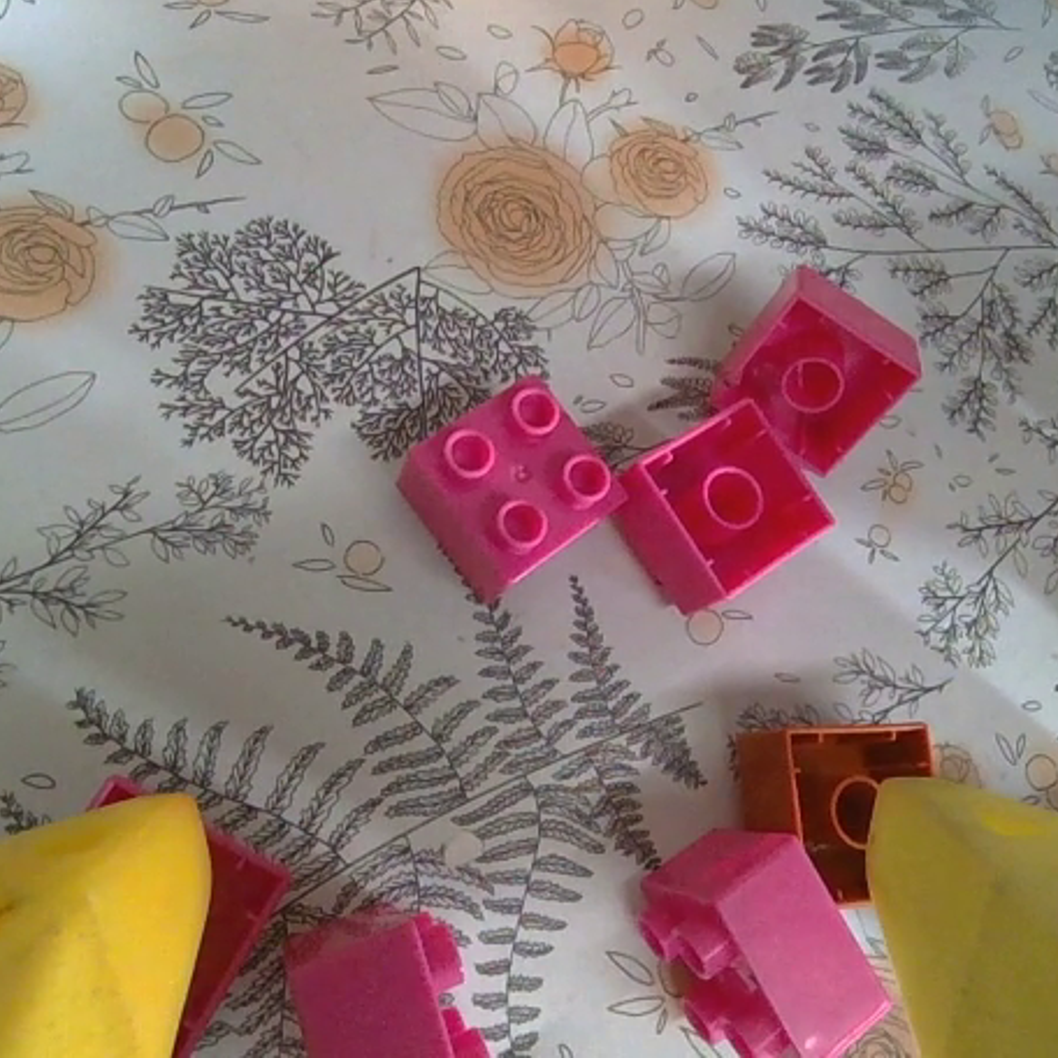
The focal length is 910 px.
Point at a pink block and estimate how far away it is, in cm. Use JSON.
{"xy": [504, 483], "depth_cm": 17.0}
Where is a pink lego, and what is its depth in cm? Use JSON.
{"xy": [741, 908], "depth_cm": 14.6}
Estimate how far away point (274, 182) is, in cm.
19.9
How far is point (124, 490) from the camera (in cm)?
17.1
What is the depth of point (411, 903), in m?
0.16
